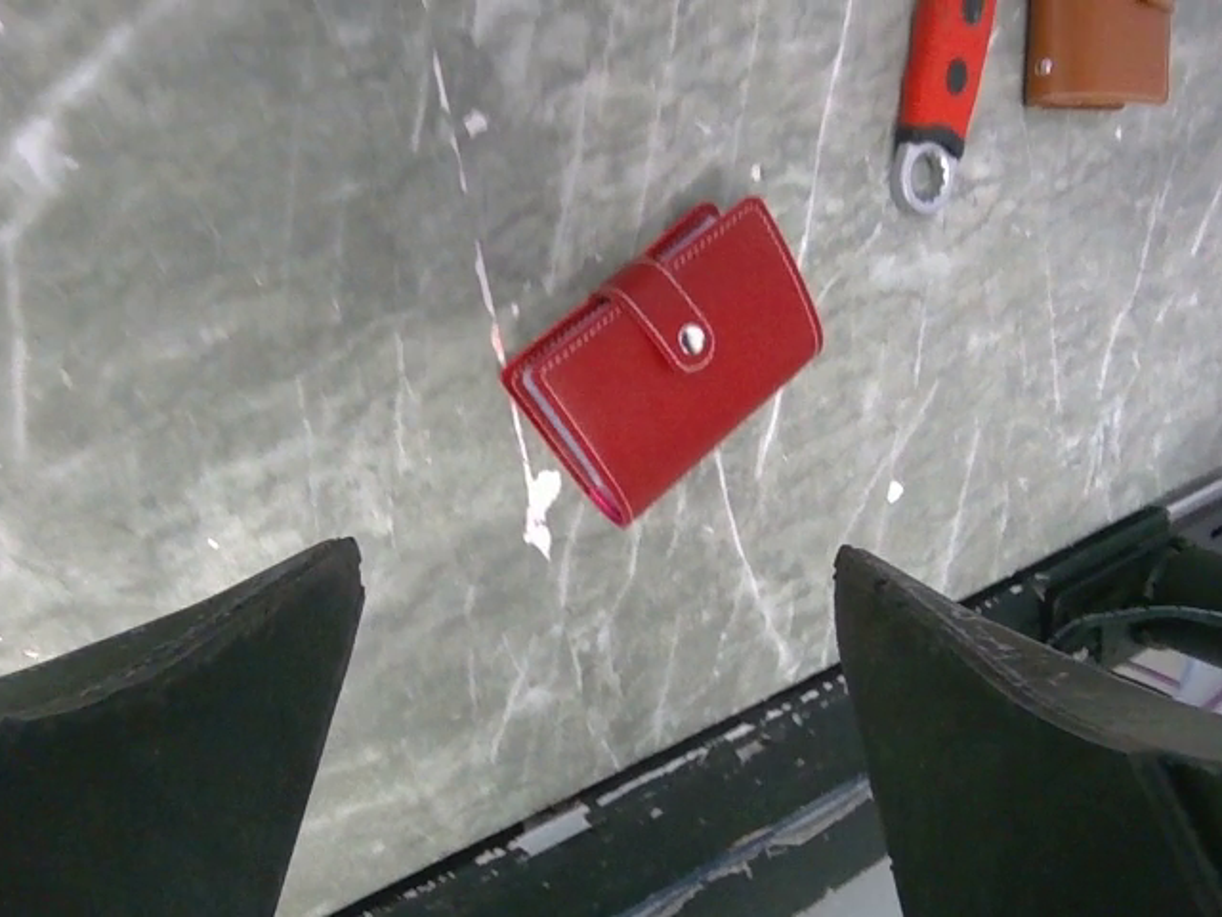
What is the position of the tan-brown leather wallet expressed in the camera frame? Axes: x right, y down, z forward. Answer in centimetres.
(20.8, -18.7, 36.0)
